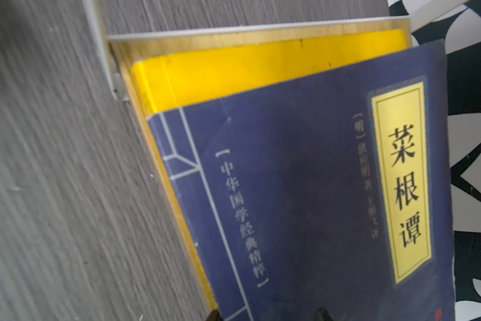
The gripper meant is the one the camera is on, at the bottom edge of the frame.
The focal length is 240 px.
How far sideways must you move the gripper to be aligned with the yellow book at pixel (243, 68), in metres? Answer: 0.011 to the left
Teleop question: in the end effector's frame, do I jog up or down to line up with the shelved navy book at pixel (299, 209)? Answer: up
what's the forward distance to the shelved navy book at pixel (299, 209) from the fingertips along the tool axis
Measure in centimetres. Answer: 1.7
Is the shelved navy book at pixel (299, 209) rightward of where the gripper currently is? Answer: yes
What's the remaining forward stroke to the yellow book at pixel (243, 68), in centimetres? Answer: 4.3
